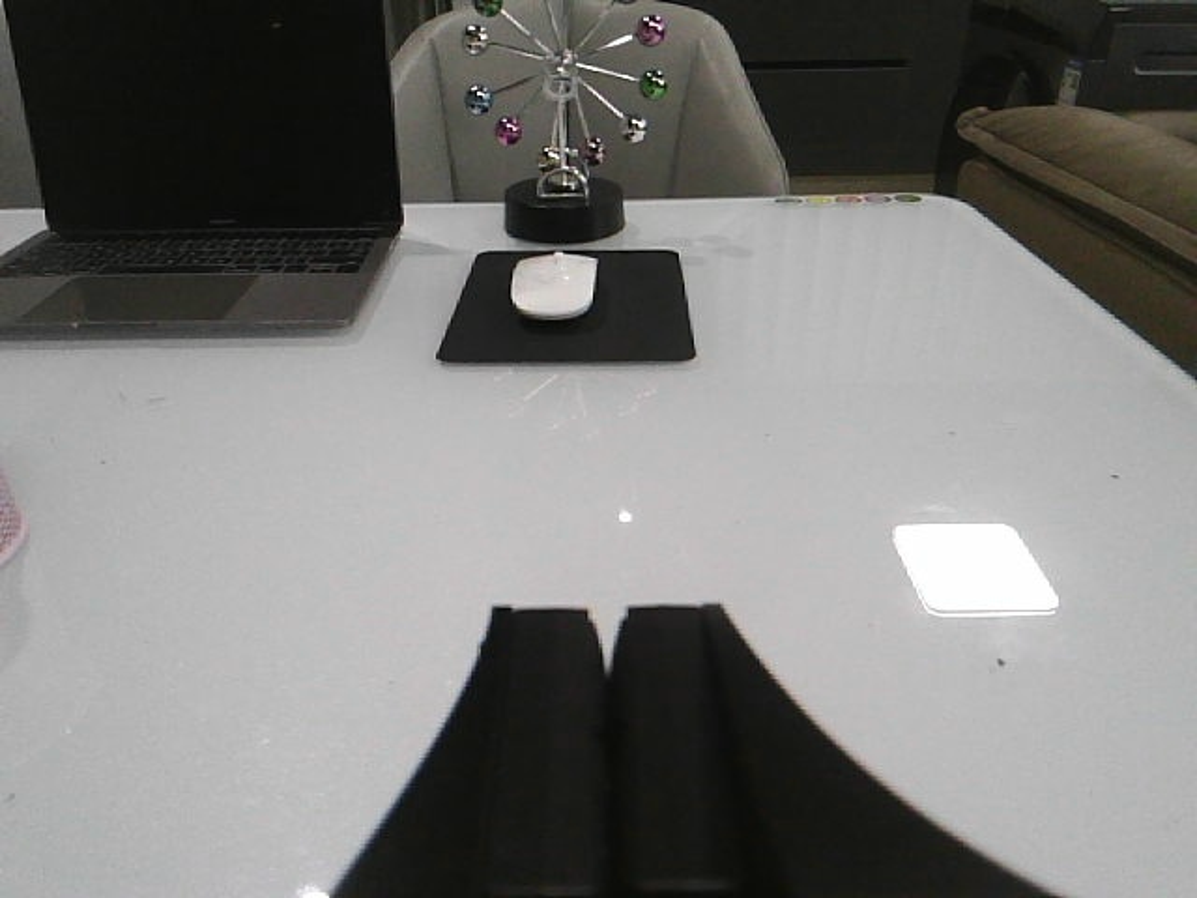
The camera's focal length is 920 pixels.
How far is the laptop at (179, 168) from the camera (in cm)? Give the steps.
True span ≈ 29.7 cm
Endpoints: (38, 168), (397, 168)
Apparent span = 397 − 38 = 359 px
Depth = focal length × true span / apparent span = 920 × 29.7 / 359 = 76.1 cm
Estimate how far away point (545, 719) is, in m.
0.09
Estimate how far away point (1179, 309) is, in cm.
107.9
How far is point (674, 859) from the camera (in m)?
0.08
